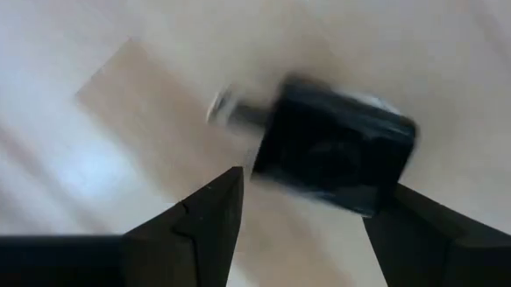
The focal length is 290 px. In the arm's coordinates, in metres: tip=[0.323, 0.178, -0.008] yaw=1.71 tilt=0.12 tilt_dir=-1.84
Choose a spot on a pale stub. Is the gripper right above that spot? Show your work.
Pale stub: at (223, 108)
Where the gripper would land: (302, 173)
Offset right in the picture ≈ -0.031 m
Offset up in the picture ≈ 0.027 m
Picture right, in the arm's axes = (cos(yaw), sin(yaw)) = (cos(1.71), sin(1.71)) = (-0.139, 0.990)
Picture up, in the arm's axes = (-sin(yaw), cos(yaw)) = (-0.990, -0.139)
Move = offset right × picture right + offset up × picture up = -0.031 × (-0.139, 0.990) + 0.027 × (-0.990, -0.139) = (-0.022, -0.034) m
Goal = tip + move = (0.323, 0.178) + (-0.022, -0.034) = (0.301, 0.144) m
Length of the move = √((-0.022)² + (-0.034)²) = 0.040 m
Lined up (within 0.02 m)? 0.040 ≥ 0.02, so no
